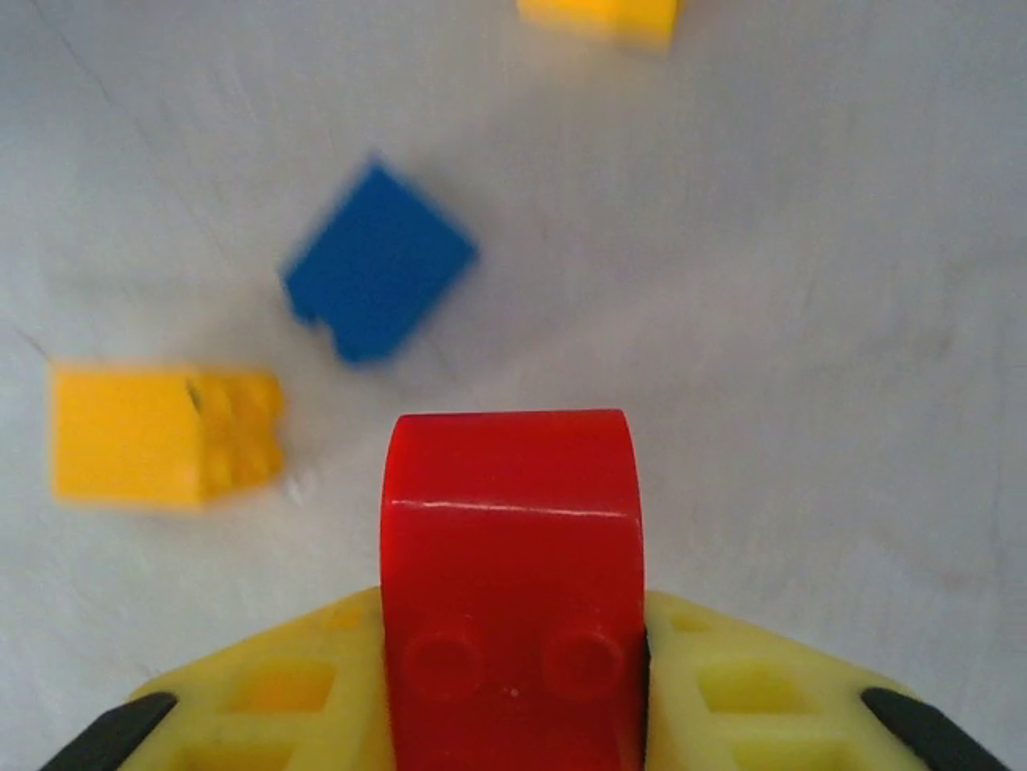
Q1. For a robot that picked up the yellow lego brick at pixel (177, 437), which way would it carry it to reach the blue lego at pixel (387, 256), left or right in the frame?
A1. right

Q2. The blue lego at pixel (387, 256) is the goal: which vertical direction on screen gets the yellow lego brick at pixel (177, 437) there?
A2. up

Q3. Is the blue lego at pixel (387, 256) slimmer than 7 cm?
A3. yes

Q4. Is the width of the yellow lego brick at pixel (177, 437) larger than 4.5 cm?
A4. no

